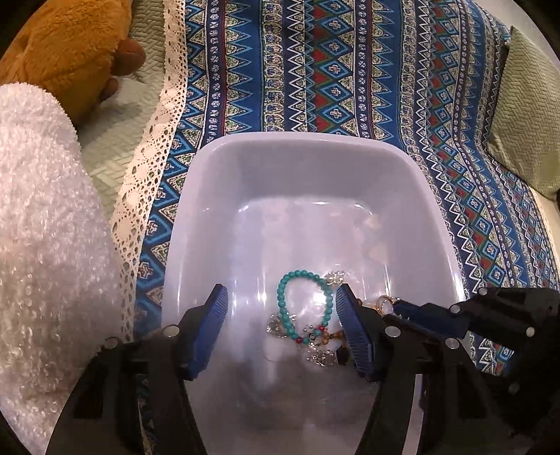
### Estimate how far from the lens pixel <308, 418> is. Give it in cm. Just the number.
13.0

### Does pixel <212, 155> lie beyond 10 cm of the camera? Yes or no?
yes

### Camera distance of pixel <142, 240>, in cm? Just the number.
15.3

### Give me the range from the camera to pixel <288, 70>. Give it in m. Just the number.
0.240

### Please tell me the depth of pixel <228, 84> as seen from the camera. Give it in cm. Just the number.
24.2

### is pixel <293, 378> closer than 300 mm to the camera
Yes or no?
yes

